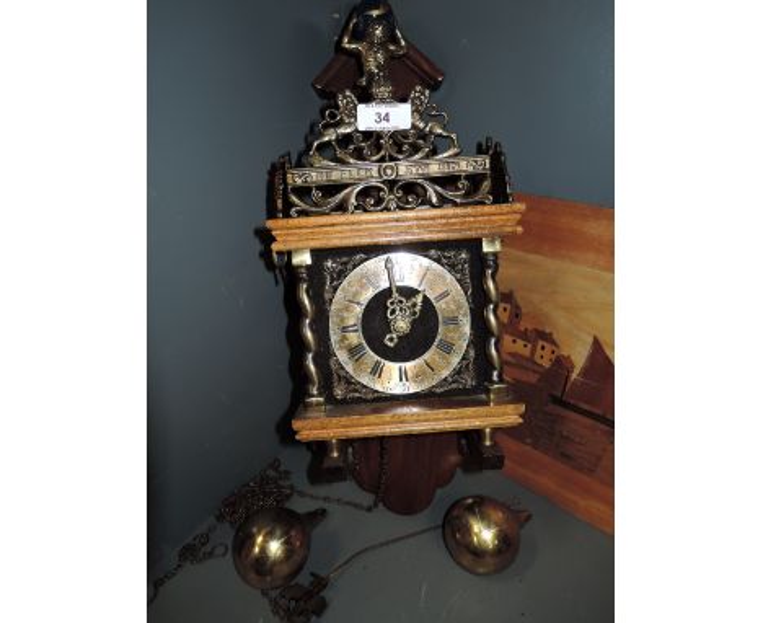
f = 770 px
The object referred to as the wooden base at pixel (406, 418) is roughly 19.2 centimeters long.
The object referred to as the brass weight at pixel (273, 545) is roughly 9.4 centimeters long.
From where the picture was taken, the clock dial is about 64.7 centimeters away.
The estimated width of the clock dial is 11.9 centimeters.
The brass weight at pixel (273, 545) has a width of 6.6 centimeters.
